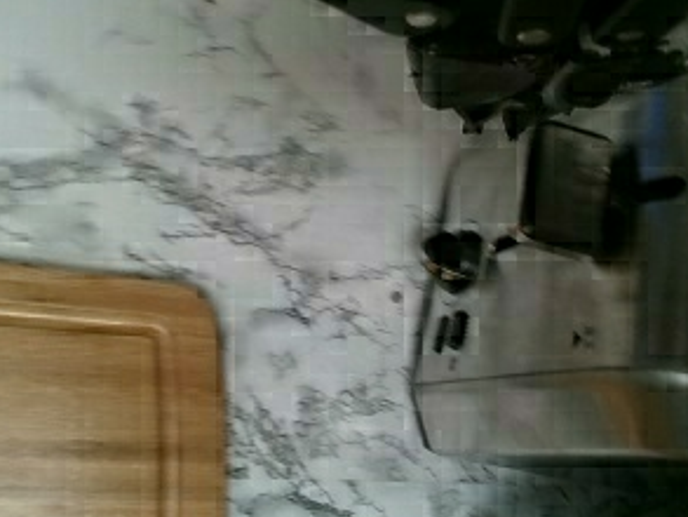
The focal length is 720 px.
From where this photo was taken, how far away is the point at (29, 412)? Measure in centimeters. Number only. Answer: 28.1
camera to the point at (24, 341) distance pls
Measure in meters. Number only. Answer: 0.286
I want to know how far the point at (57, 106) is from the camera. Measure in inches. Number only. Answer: 12.9
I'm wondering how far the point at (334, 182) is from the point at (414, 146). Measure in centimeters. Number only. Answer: 4.8
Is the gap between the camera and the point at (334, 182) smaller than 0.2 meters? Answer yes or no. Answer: No
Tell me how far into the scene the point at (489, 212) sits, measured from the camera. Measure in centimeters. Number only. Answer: 29.7
